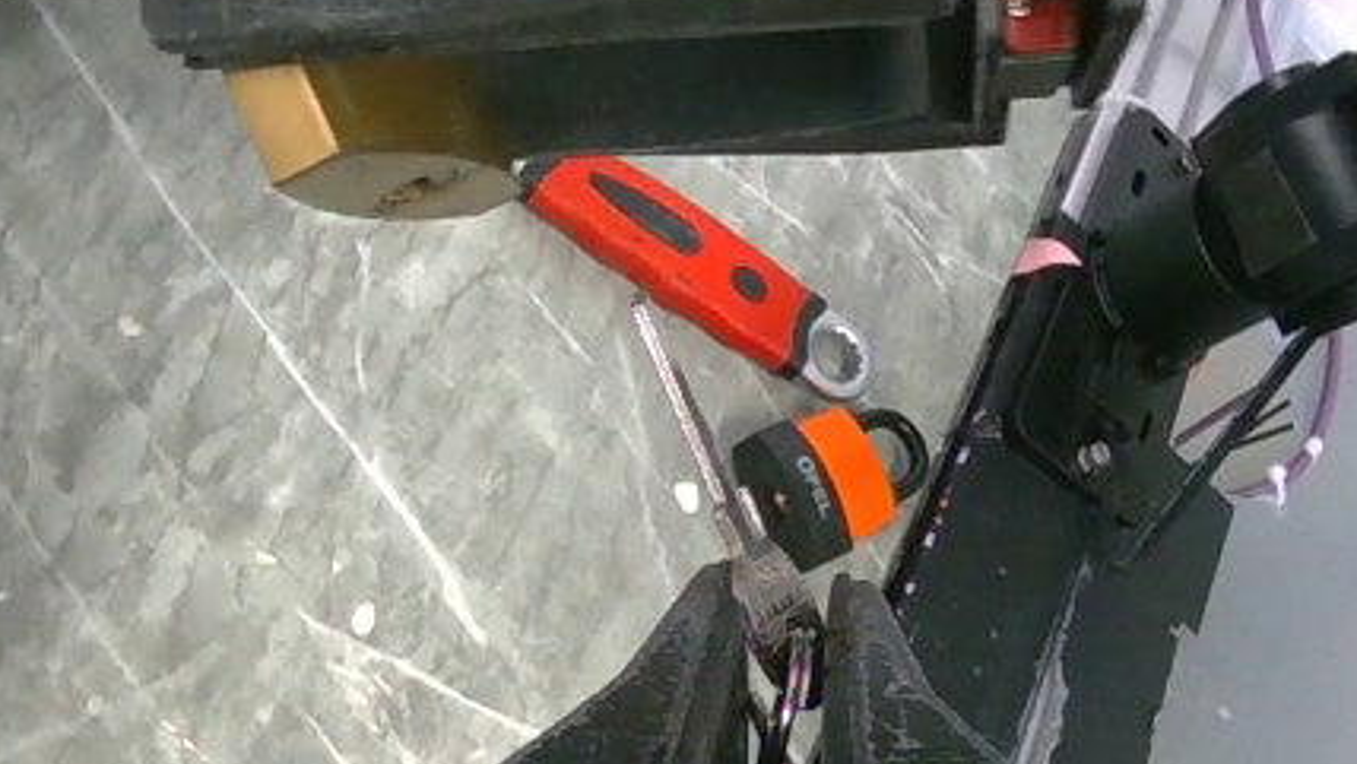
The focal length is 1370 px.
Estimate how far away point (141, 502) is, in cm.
33.4
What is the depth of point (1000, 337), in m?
0.527
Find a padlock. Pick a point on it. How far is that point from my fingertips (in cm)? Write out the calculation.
Where the fingertips would meet: pixel (796, 604), depth ≈ 14.9 cm
Padlock: pixel (822, 483), depth ≈ 42.3 cm
Forward = object depth − fingertip depth = 42.3 − 14.9 = 27.4 cm
Right of the fingertips ≈ -0.3 cm
Down from the fingertips ≈ -0.5 cm
Straight-line distance = √(forward² + right² + down²) = √(27.4² + (-0.3)² + (-0.5)²) = 27.4 cm
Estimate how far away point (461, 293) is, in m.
0.403
